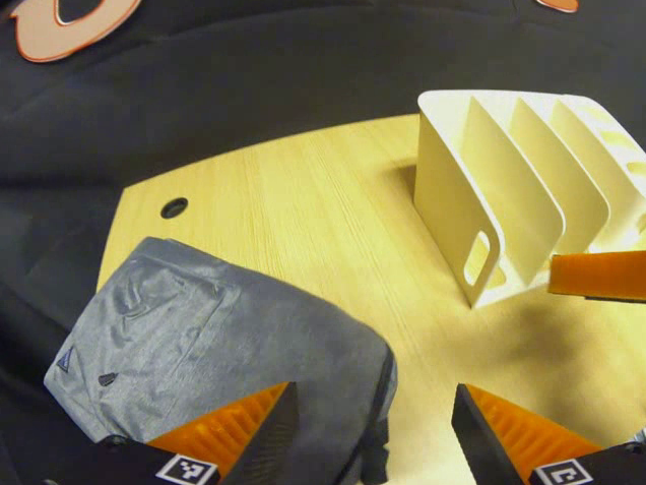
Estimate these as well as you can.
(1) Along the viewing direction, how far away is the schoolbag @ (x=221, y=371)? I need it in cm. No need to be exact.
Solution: 30 centimeters
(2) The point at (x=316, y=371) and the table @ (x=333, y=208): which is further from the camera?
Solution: The table @ (x=333, y=208)
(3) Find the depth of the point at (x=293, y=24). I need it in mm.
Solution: 424 millimeters
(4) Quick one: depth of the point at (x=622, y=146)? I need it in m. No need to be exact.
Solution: 0.31 meters
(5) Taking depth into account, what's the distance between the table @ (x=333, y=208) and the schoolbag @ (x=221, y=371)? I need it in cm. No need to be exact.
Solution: 31 centimeters
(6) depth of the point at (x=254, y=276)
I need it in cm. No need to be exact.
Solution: 38 centimeters
